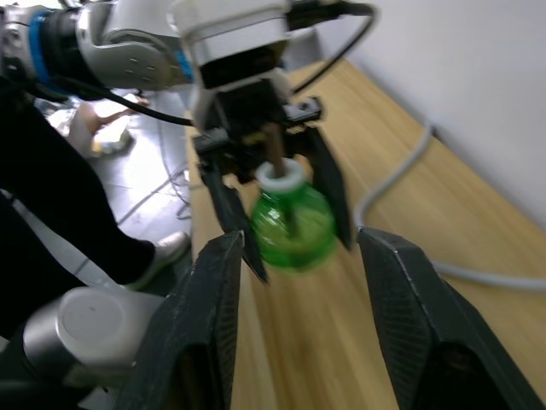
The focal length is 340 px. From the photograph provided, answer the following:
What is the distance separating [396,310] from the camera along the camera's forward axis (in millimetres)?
73

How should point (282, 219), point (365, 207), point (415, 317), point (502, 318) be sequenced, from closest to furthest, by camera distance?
point (415, 317)
point (282, 219)
point (502, 318)
point (365, 207)

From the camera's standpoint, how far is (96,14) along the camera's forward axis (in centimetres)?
22.5

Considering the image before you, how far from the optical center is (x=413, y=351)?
2.56 inches

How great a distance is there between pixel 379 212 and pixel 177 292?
287 mm

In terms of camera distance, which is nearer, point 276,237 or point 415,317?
point 415,317

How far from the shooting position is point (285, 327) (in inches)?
10.63

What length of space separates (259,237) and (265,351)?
0.14 meters

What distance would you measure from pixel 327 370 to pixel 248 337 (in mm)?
68

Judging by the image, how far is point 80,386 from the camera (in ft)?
0.99

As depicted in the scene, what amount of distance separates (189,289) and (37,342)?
31.5cm

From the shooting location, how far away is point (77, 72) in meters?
0.24

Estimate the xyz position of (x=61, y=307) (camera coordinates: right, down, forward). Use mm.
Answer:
(-199, 95, 309)

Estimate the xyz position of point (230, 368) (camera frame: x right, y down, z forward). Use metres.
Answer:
(-0.009, 0.035, 0.071)

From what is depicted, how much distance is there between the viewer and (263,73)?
16.2 centimetres

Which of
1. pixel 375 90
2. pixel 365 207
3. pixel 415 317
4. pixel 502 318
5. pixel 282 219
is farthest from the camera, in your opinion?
pixel 375 90

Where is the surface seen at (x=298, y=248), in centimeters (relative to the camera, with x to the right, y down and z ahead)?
(1.1, 1.9, 15.5)

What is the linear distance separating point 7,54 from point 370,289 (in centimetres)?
29.8

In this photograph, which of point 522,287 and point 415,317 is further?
point 522,287

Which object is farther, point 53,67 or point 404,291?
point 53,67

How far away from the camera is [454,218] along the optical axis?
0.30m

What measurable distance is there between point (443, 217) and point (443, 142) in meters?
0.13

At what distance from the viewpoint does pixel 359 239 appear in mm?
101
